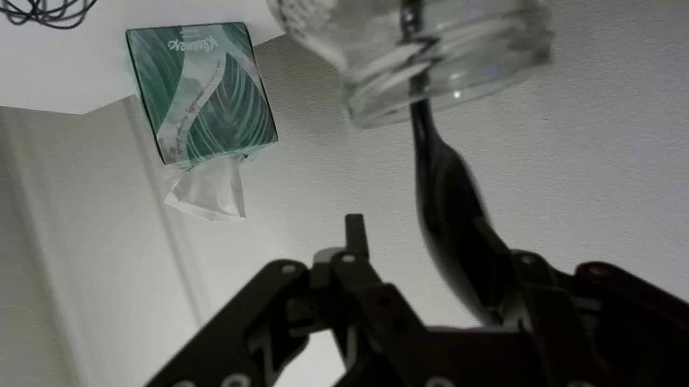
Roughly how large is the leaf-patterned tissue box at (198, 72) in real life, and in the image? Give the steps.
True size ≈ 12.5 cm
Endpoints: (187, 25), (218, 155)
Size in pixels = √((218 - 187)² + (155 - 25)²) = 134 px
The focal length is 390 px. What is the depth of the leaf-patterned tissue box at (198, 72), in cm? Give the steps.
Depth = focal length · true size / size in pixels = 390 · 12.5 / 134 = 36.4 cm
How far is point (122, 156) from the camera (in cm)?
76.6
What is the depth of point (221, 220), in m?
0.42
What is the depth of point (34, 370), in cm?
79.0
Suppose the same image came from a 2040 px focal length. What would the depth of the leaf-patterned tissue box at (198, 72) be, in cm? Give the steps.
Depth = focal length · true size / size in pixels = 2040 · 12.5 / 134 = 190.3 cm
